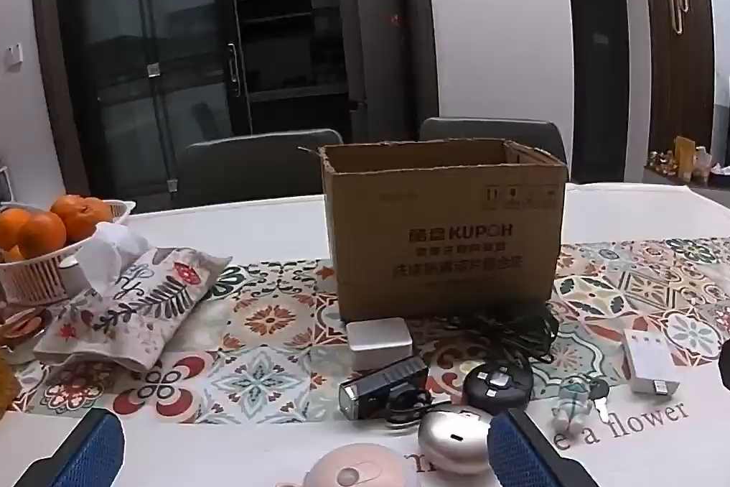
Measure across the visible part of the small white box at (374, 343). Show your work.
Physical span ≈ 5.5 cm
Edge pixels: (349, 348), (411, 337)
Span in pixels = √((411 − 349)² + (348 − 337)²) = 63 px
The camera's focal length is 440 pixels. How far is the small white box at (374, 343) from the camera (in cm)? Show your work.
Distance from the camera = focal length × physical span / span in pixels = 440 × 5.5 / 63 = 38.4 cm
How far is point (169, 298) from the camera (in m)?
0.44
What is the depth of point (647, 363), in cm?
29.4
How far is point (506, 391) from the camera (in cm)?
29.1
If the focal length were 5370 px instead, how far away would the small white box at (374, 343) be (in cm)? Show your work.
Distance from the camera = focal length × physical span / span in pixels = 5370 × 5.5 / 63 = 468.8 cm
